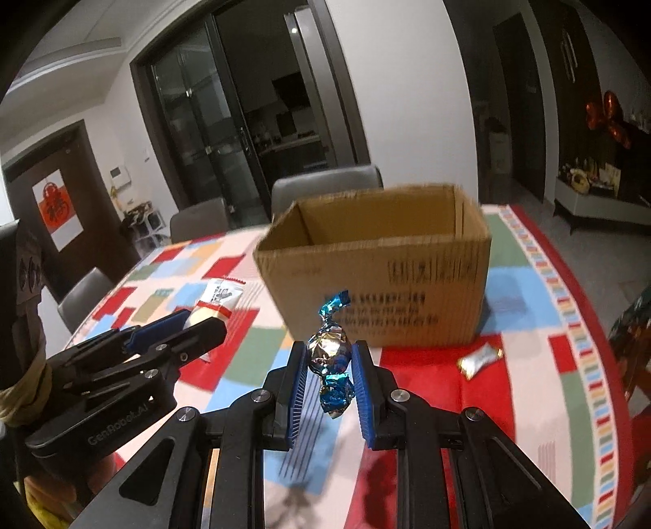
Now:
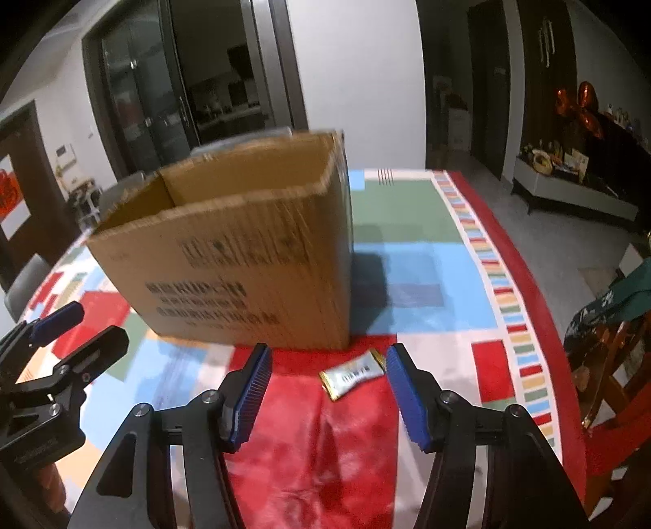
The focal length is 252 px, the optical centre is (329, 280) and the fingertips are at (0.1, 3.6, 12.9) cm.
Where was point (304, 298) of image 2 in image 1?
[463, 303]
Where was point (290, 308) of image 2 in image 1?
[449, 313]
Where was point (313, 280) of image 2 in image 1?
[473, 293]
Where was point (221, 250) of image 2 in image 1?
[422, 270]
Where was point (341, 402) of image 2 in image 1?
[474, 380]
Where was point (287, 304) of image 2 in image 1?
[449, 310]
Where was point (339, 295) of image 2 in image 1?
[479, 303]
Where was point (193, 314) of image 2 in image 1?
[362, 322]
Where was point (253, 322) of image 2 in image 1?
[416, 325]
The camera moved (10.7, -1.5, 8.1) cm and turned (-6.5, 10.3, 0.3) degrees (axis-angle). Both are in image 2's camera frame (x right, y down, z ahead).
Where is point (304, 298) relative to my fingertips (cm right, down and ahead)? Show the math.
Same point in image 1: (463, 303)
Lens distortion: too large to triangulate
Depth ≈ 16.3 cm
Right of the camera = (x − centre x) × depth ÷ focal length = (304 − 329) × 16.3 ÷ 252 = -1.6 cm
Down from the camera = (y − centre y) × depth ÷ focal length = (298 − 280) × 16.3 ÷ 252 = 1.2 cm
Offset = (right, down, depth) − fingertips = (-1.6, 1.2, 16.3) − (0.1, 3.6, 12.9) = (-1.7, -2.4, 3.4) cm
Would the fingertips close on that exact spot? no
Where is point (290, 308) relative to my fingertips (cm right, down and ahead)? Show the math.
Same point in image 1: (449, 313)
Lens distortion: too large to triangulate
Depth ≈ 17.3 cm
Right of the camera = (x − centre x) × depth ÷ focal length = (290 − 329) × 17.3 ÷ 252 = -2.7 cm
Down from the camera = (y − centre y) × depth ÷ focal length = (308 − 280) × 17.3 ÷ 252 = 1.9 cm
Offset = (right, down, depth) − fingertips = (-2.7, 1.9, 17.3) − (0.1, 3.6, 12.9) = (-2.8, -1.7, 4.4) cm
Would the fingertips close on that exact spot? no
